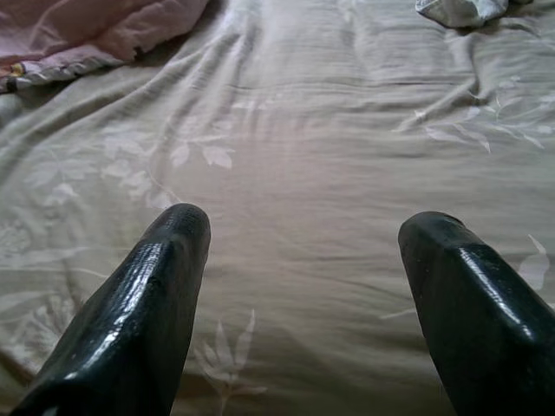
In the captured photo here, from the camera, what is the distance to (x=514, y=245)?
29.5 centimetres

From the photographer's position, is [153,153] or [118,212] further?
[153,153]

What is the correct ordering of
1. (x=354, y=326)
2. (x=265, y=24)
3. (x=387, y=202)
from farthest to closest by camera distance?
(x=265, y=24) > (x=387, y=202) > (x=354, y=326)

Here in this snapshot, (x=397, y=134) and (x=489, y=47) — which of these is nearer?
(x=397, y=134)

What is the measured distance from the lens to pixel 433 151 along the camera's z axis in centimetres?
37.6

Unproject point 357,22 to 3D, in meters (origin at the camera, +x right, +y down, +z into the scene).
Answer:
(0.128, -0.304, 0.566)

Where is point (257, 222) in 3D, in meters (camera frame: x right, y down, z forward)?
(-0.020, 0.014, 0.325)

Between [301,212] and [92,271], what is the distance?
0.625ft

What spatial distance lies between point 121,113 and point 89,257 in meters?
0.208

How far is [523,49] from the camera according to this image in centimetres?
50.1

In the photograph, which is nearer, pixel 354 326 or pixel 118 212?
pixel 354 326

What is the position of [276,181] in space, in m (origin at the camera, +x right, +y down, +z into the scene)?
(-0.003, -0.027, 0.357)

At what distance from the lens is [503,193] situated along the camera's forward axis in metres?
0.333

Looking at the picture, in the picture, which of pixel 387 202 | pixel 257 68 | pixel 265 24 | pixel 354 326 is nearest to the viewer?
pixel 354 326

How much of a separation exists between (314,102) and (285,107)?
0.121ft

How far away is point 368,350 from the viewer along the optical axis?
259mm

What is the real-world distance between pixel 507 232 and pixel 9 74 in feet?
1.977

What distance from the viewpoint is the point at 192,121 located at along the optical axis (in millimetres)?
421

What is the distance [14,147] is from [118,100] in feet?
0.426

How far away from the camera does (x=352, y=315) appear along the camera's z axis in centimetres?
26.9

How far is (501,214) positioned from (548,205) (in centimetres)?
4.7

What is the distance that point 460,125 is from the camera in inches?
15.80

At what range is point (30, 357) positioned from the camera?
0.863 ft
